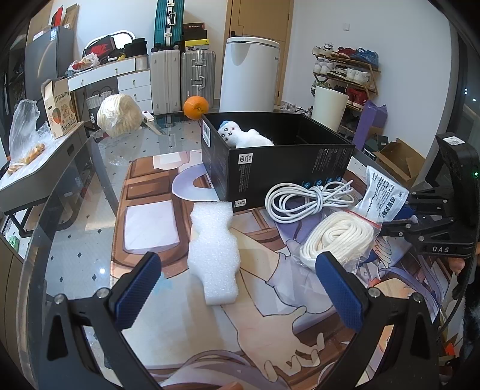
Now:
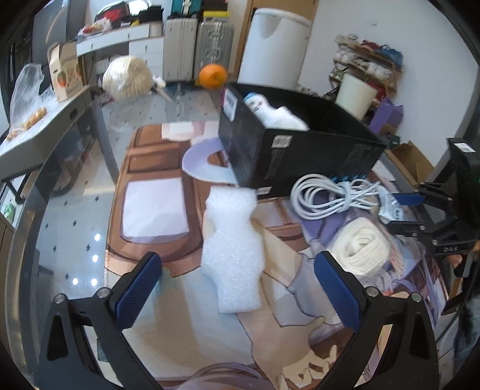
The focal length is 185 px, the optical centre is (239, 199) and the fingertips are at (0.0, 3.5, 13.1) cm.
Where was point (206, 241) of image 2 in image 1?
[190, 245]
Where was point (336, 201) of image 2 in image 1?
[309, 204]
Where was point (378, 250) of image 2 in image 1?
[354, 235]
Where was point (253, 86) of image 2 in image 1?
[225, 114]
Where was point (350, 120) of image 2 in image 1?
[318, 129]
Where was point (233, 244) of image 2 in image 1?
[212, 246]
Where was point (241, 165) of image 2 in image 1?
[219, 184]
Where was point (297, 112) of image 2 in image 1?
[268, 131]
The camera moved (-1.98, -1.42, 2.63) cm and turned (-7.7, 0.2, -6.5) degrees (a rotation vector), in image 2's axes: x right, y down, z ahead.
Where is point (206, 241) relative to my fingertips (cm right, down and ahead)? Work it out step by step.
Same point in image 1: (190, 245)
Lens distortion: small
Corrected for the turn = (190, 245) rotated by (7.7, -0.2, 6.5) degrees = (187, 214)
Parallax in y = 214 - 241 = -27 px
Pixels from centre = 214 - 199 = 15 px
Depth = (focal length × move down - pixels from centre × move ahead) / parallax = (185 × (-1.42) - 15 × 2.63) / (-27) = (-262.7 - 39.45) / (-27) = -302.15 / (-27) = 11.2 cm
Right of the camera = (x - centre x) × depth / focal length = (206 - 239) × 11.2 / 185 = -2.0 cm
Down from the camera = (y - centre y) × depth / focal length = (241 - 199) × 11.2 / 185 = 2.5 cm
From the fingertips = (right, down, depth) - fingertips = (-2.0, 2.5, 11.2) - (0.0, 3.5, 13.1) = (-2.0, -1.0, -1.9) cm
Between the fingers? maybe
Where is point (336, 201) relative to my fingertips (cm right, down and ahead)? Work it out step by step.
Same point in image 1: (309, 204)
Lens distortion: too large to triangulate
Depth by eye ≈ 16.4 cm
Right of the camera ≈ 9.6 cm
Down from the camera ≈ 0.2 cm
From the fingertips = (right, down, depth) - fingertips = (9.6, 0.2, 16.4) - (0.0, 3.5, 13.1) = (9.6, -3.3, 3.3) cm
Between the fingers? no
